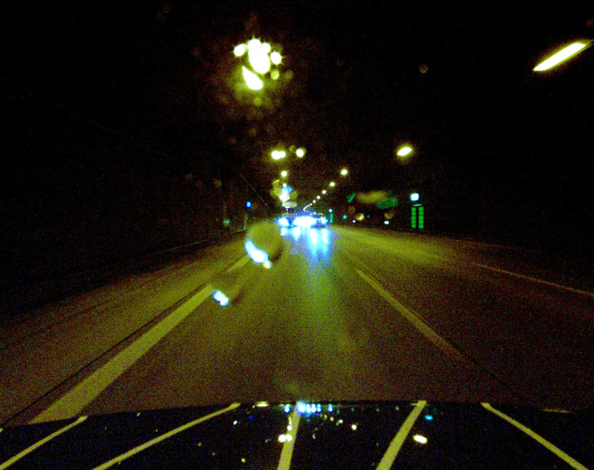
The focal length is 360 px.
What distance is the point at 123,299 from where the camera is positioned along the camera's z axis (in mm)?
7872

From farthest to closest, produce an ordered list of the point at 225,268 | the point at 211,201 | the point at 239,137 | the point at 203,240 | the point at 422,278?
1. the point at 211,201
2. the point at 203,240
3. the point at 239,137
4. the point at 225,268
5. the point at 422,278

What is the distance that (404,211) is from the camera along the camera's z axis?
34508 millimetres

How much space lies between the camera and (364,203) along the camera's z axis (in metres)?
52.9

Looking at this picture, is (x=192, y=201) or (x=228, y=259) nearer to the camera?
(x=228, y=259)

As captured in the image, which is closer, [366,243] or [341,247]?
[341,247]

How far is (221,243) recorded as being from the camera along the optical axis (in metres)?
22.7

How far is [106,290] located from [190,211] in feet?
35.2

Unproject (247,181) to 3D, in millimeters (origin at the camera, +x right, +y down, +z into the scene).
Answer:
(-5554, -6013, 40143)

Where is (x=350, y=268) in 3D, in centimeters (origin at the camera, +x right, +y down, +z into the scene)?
(165, 104, 1124)

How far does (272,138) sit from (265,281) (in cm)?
836

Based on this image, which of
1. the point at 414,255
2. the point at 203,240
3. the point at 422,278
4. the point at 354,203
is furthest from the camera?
the point at 354,203

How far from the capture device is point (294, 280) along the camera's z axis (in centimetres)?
939

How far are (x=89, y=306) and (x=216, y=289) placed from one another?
258cm

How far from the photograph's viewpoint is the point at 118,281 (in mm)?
9562

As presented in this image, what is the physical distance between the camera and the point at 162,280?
33.4 feet

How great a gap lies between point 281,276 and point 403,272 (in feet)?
11.4

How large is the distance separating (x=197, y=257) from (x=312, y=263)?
18.0 ft

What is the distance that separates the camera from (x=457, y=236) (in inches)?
884

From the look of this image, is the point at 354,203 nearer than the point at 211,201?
No

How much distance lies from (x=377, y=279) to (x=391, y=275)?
0.68m

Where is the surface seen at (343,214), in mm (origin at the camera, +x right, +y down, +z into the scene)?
(9395, -4162, 73743)

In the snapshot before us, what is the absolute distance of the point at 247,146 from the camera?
17.8 m
